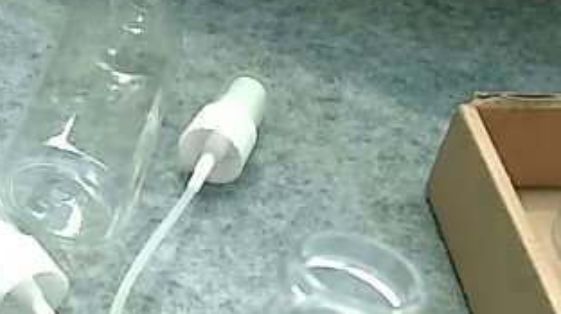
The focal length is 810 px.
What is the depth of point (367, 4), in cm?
35.9
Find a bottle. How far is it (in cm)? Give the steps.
Pixel: (72, 164)
Edges: (42, 81), (157, 134)
Size in the image = √((157 - 42)² + (134 - 81)²) = 127 px
Actual size ≈ 4.7 cm
Depth = focal length · actual size / size in the image = 810 · 4.7 / 127 = 30.0 cm
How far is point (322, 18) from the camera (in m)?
0.346
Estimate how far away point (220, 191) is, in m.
0.276
